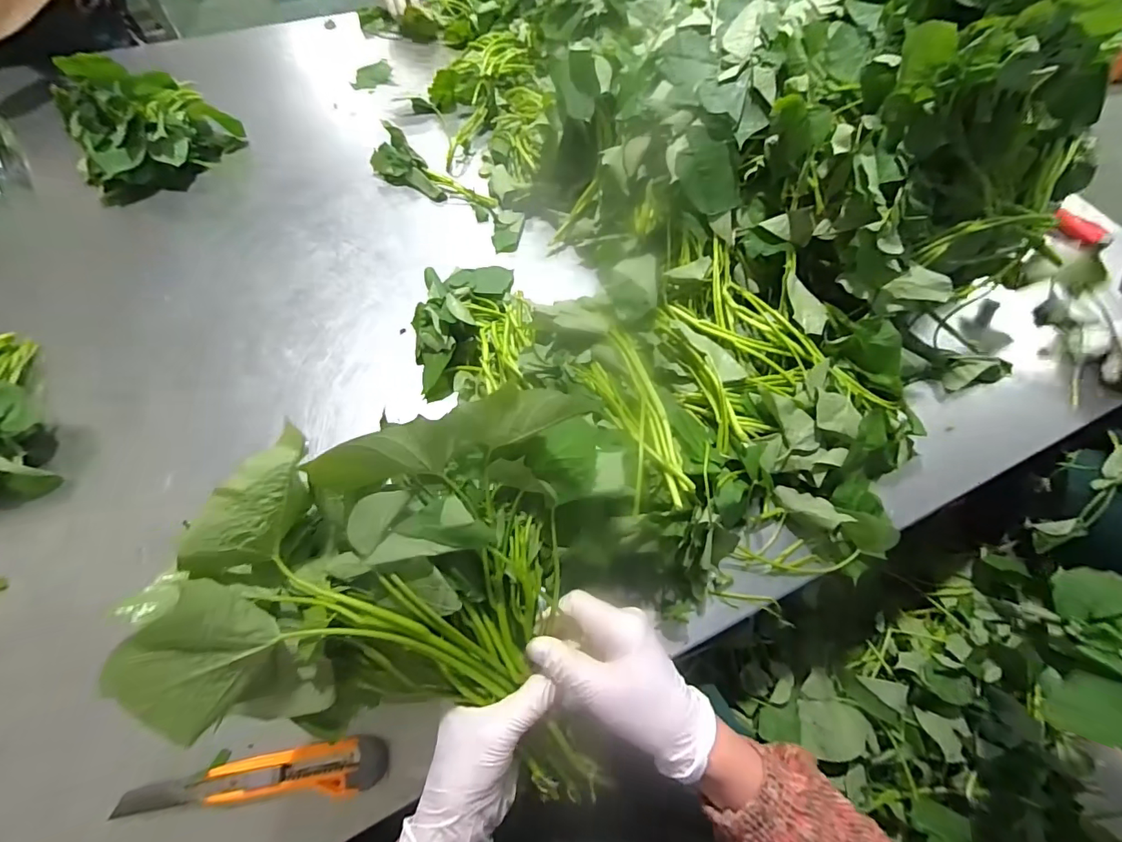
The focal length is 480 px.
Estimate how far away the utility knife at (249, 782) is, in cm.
39.2
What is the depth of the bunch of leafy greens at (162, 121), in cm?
67.7
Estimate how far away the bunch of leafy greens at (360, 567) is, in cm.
32.2
